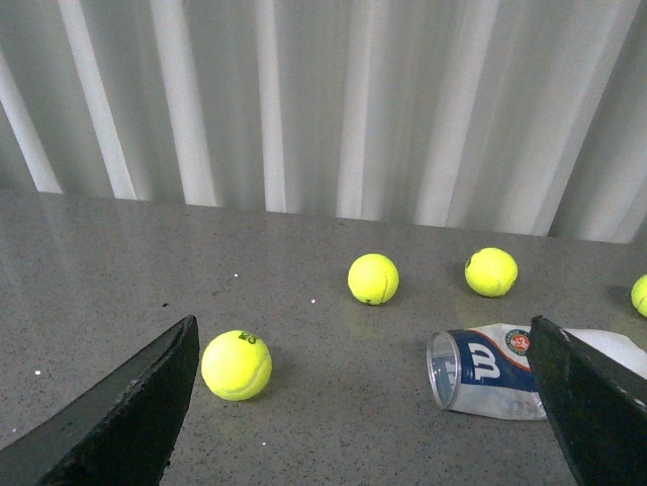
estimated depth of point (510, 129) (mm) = 662
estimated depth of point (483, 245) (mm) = 704
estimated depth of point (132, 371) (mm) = 77
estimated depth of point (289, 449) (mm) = 360
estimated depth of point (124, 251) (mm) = 619
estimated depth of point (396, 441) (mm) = 374
